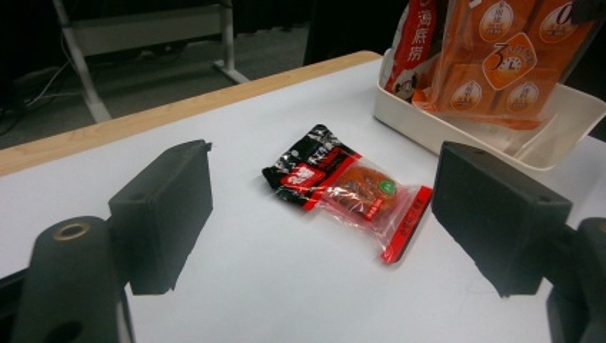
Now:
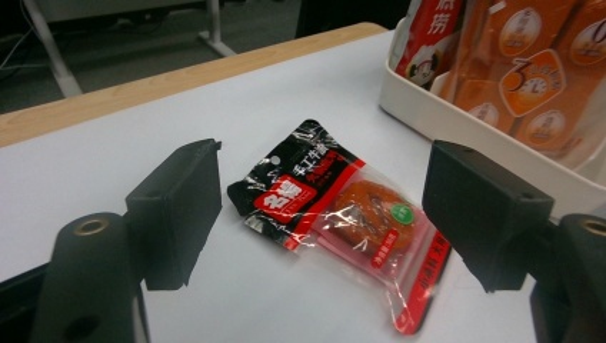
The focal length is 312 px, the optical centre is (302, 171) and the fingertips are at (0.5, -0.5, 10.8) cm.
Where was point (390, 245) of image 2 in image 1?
[378, 206]
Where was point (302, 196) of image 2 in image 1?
[315, 177]
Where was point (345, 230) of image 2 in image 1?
[345, 198]
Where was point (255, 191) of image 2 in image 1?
[281, 173]
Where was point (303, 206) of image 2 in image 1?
[316, 183]
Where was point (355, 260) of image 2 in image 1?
[352, 217]
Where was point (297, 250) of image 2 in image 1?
[313, 210]
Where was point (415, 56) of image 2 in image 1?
[398, 77]
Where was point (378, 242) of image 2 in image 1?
[369, 205]
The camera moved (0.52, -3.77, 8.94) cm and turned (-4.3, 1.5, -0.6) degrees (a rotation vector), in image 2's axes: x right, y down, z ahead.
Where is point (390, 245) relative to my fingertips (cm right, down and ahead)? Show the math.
Same point in image 1: (378, 206)
Lens distortion: small
With the camera's turn undone = (378, 206) rotated by (4.3, -1.5, 0.6) degrees = (369, 183)
Parallax in y = 183 - 245 = -62 px
Pixels from centre = 183 - 171 = 12 px
Depth = (focal length * move down - pixels from centre * move ahead) / parallax = (312 * (-3.77) - 12 * 8.94) / (-62) = (-1176.24 - 107.28) / (-62) = -1283.52 / (-62) = 20.7 cm
Right of the camera = (x - centre x) * depth / focal length = (390 - 302) * 20.7 / 312 = 5.8 cm
Down from the camera = (y - centre y) * depth / focal length = (245 - 171) * 20.7 / 312 = 4.9 cm
Offset = (right, down, depth) - fingertips = (5.8, 4.9, 20.7) - (0.5, -0.5, 10.8) = (5.3, 5.4, 9.9) cm
If I closed now, would that point be between the fingertips? no
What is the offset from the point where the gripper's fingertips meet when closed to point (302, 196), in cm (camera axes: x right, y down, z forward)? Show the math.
Same point in image 1: (315, 177)
Lens distortion: small
With the camera's turn undone = (315, 177) rotated by (4.3, -1.5, 0.6) degrees = (307, 154)
Parallax in y = 154 - 196 = -42 px
Pixels from centre = 154 - 171 = -17 px
Depth = (focal length * move down - pixels from centre * move ahead) / parallax = (312 * (-3.77) - (-17) * 8.94) / (-42) = (-1176.24 - (-151.98)) / (-42) = -1024.26 / (-42) = 24.4 cm
Right of the camera = (x - centre x) * depth / focal length = (302 - 302) * 24.4 / 312 = 0.0 cm
Down from the camera = (y - centre y) * depth / focal length = (196 - 171) * 24.4 / 312 = 2.0 cm
Offset = (right, down, depth) - fingertips = (0.0, 2.0, 24.4) - (0.5, -0.5, 10.8) = (-0.5, 2.5, 13.6) cm
If I closed now, would that point be between the fingertips? no
